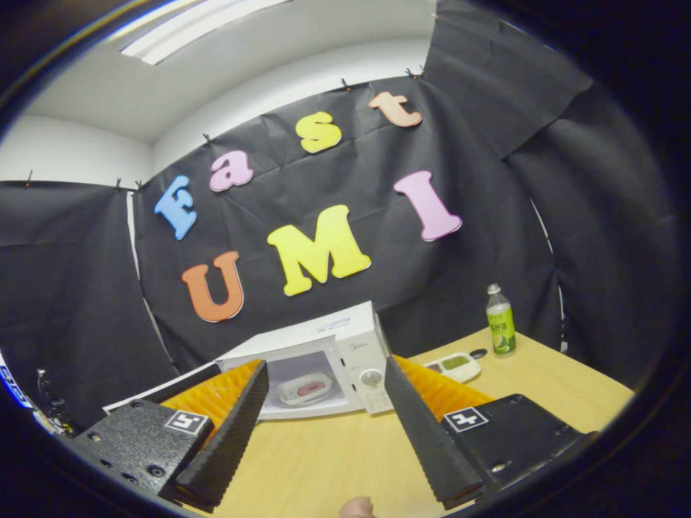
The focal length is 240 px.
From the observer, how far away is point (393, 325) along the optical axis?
2.697 feet

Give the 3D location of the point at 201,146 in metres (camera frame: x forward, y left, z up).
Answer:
(1.007, 0.765, 0.719)

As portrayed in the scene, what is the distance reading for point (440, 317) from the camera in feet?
2.62

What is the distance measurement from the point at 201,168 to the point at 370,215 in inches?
35.27

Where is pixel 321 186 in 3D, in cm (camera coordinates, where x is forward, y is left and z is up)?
(93.4, 9.1, 33.8)

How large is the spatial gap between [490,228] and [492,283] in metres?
0.23

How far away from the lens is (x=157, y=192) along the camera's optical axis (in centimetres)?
100.5

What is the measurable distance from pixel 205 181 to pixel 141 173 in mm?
1213

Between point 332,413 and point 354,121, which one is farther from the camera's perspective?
point 354,121

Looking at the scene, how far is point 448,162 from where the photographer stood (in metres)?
0.85

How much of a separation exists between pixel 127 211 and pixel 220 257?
0.80 m

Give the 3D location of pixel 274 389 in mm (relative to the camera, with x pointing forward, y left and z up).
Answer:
(644, 216, -478)

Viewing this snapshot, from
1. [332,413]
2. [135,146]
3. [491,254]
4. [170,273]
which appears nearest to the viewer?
[332,413]

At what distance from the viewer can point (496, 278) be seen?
30.64 inches

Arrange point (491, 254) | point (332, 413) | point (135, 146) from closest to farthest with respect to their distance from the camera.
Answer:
point (332, 413)
point (491, 254)
point (135, 146)

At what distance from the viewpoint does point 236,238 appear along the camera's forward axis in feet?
3.04

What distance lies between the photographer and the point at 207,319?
87.8 cm

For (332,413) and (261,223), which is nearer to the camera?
(332,413)

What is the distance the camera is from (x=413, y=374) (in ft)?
0.40

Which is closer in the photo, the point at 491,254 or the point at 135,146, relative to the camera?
the point at 491,254

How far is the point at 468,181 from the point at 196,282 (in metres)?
1.24

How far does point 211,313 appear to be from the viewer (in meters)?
0.88

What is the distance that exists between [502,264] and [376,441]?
0.79 metres
